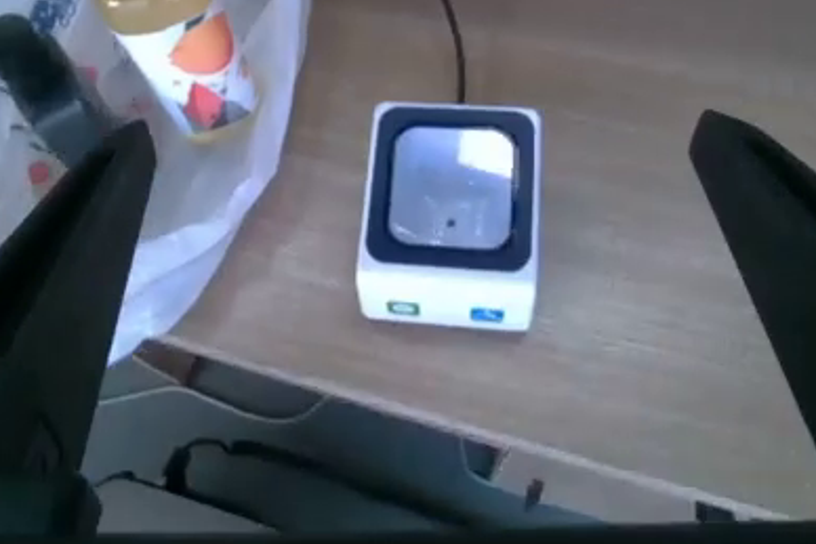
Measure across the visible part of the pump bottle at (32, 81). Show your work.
True size ≈ 3.7 cm
Opposite edges: (12, 98), (65, 57)
Apparent size = sqrt((65 - 12)^2 + (98 - 57)^2) = 67 px
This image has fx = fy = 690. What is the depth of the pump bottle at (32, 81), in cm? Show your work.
Distance from the camera = focal length * true size / apparent size = 690 * 3.7 / 67 = 38.1 cm
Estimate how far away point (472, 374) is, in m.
0.38
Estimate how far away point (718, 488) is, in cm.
34.4
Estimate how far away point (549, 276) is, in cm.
40.4
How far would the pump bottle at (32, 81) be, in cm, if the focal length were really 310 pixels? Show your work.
Distance from the camera = focal length * true size / apparent size = 310 * 3.7 / 67 = 17.1 cm
